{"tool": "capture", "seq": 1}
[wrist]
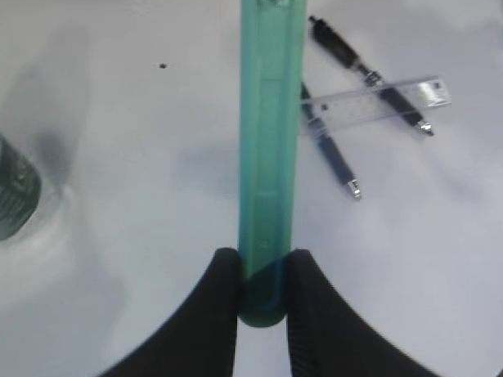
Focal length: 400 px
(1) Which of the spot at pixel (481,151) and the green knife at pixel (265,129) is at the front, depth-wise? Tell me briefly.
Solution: The green knife at pixel (265,129), I think.
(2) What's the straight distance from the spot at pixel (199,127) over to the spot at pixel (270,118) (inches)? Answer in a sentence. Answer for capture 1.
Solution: My estimate is 8.7 in.
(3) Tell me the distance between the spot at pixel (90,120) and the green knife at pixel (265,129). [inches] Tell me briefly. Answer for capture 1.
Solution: Approximately 9.6 in.
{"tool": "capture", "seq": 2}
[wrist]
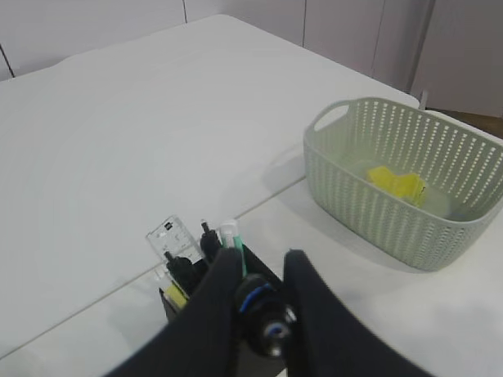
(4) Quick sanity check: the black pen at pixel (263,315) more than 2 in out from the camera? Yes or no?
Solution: Yes.
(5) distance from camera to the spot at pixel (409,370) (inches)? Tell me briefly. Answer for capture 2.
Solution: Depth: 2.6 in.
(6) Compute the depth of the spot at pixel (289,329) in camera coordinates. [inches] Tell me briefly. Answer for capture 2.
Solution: Approximately 3.5 in.
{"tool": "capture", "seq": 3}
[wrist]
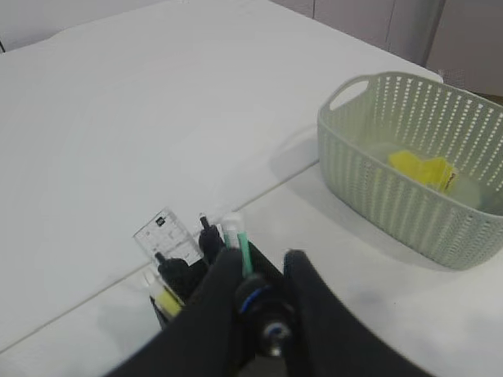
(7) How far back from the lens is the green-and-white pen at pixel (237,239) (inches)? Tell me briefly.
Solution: 10.6 in, roughly.
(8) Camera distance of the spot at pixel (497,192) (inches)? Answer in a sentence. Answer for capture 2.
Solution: It's about 17.4 in away.
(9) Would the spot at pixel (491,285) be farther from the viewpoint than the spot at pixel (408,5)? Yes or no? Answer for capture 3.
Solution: No.
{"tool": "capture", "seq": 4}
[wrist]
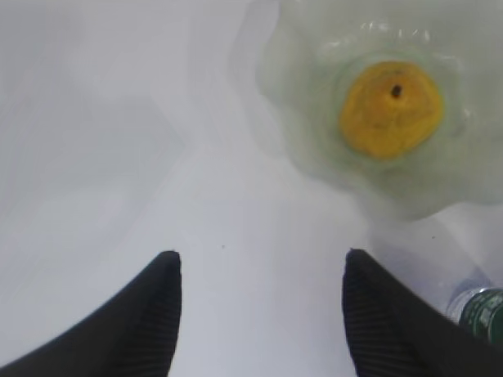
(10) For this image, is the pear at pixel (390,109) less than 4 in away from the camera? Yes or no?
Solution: No.
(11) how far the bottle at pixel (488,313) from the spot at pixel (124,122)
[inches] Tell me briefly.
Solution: Estimated: 11.7 in.
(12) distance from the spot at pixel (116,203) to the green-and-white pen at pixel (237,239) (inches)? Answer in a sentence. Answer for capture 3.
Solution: I get 9.1 in.
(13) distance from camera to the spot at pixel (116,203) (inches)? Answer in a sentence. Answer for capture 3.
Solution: The spot at pixel (116,203) sits about 17.8 in away.
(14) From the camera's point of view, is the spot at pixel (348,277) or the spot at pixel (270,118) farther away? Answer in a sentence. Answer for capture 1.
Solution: The spot at pixel (348,277) is more distant.
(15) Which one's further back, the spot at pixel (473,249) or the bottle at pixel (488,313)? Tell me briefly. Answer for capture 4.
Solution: Farther: the spot at pixel (473,249)
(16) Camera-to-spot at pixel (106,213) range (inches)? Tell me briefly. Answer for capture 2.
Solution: Depth: 19.8 in.
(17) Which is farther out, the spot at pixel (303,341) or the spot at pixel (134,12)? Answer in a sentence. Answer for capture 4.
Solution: The spot at pixel (134,12) lies farther out.
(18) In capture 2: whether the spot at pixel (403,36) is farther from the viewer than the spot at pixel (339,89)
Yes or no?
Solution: Yes.
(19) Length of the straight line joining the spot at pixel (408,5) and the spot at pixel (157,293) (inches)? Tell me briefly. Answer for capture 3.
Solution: Approximately 58.9 in.
